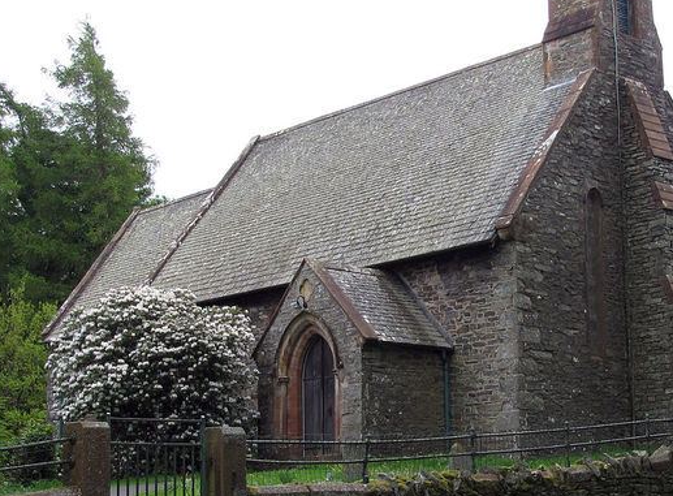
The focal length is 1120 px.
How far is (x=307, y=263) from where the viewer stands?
84.0 feet

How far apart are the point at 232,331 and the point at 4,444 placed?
8.63 meters

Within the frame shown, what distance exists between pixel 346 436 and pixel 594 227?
7820 mm

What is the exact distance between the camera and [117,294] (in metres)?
29.0

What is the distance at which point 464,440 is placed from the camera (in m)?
23.2

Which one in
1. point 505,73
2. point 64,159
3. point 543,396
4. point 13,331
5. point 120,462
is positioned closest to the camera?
point 120,462

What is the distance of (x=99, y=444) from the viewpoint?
15.1m

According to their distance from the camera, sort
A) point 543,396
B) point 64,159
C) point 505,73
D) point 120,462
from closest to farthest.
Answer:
point 120,462 < point 543,396 < point 505,73 < point 64,159

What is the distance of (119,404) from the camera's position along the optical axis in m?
26.6

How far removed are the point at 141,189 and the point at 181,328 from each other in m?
29.9

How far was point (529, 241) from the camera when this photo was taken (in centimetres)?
2461

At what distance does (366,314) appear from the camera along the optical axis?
80.0 feet

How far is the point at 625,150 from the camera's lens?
27102 millimetres

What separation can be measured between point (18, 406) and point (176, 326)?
703 inches

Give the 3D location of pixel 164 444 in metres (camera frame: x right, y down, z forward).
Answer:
(-2.36, 2.69, 15.53)

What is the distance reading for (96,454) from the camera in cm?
1502

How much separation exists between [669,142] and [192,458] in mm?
17338

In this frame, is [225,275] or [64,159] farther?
[64,159]

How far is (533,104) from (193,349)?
404 inches

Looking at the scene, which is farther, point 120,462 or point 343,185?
point 343,185

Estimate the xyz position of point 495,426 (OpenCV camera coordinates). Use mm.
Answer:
(3390, 3803, 24062)

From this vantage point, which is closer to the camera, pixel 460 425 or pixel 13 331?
pixel 460 425

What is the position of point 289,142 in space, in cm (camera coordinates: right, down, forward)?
(-154, -347, 3697)
